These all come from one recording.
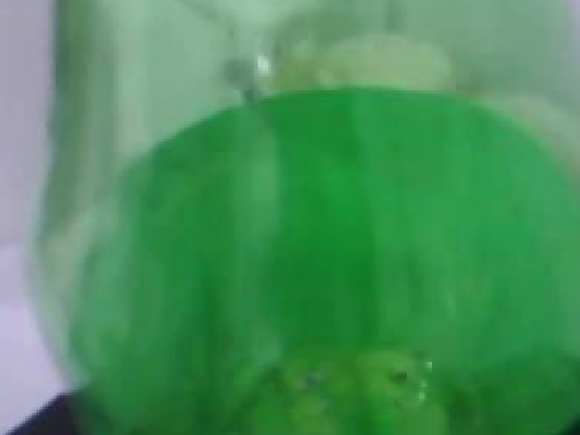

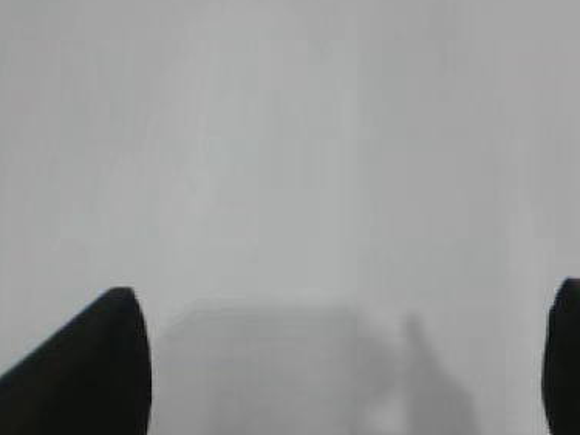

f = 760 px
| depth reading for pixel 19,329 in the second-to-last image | 41.8 cm |
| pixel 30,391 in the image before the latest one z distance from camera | 38.7 cm |
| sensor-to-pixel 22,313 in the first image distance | 42.6 cm |
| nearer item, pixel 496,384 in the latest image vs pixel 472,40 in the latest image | pixel 496,384 in the latest image |
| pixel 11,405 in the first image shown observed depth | 38.1 cm |
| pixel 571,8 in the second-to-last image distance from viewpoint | 39.7 cm |
